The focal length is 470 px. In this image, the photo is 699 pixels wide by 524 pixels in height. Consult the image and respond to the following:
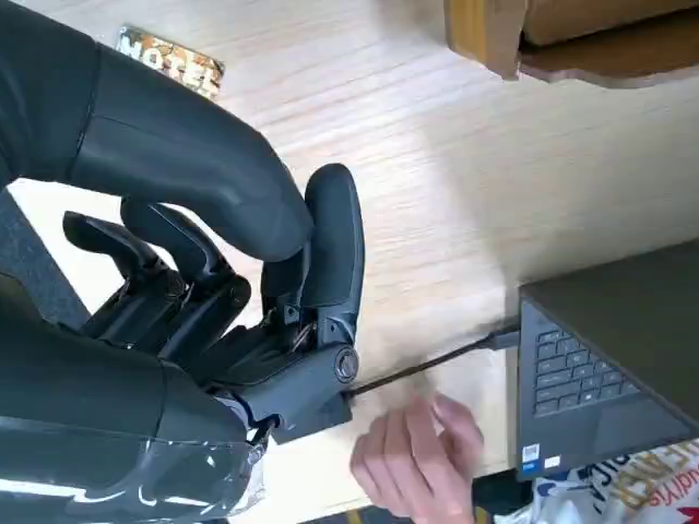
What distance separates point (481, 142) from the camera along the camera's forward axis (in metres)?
0.283

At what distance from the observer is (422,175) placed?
0.948 ft

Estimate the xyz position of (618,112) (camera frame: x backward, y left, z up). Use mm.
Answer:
(-288, -157, 87)

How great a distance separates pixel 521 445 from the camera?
1.487 ft

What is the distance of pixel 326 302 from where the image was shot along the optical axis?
0.127m

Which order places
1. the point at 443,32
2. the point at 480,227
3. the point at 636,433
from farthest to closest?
the point at 636,433 → the point at 480,227 → the point at 443,32

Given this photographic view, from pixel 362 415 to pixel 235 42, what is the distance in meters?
0.312

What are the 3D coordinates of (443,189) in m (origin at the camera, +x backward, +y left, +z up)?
(-0.298, -0.058, 0.045)

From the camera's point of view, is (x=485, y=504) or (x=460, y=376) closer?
(x=460, y=376)

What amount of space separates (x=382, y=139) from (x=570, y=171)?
125 mm

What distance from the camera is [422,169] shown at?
0.942 feet

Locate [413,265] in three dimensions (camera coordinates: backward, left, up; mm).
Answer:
(-329, -43, -3)

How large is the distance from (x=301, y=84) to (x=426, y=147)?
0.081m

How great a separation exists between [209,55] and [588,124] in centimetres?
21.9

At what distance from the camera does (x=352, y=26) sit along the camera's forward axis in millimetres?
234

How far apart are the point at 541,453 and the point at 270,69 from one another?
1.407ft

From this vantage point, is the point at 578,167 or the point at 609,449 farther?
the point at 609,449

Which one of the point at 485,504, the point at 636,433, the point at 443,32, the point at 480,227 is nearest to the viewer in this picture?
the point at 443,32

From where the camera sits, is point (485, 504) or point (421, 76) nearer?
point (421, 76)

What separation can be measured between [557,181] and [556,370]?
0.563 ft

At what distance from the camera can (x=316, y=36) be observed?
23.3 cm

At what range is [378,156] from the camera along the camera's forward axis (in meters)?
0.277

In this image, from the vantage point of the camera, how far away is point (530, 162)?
0.974ft
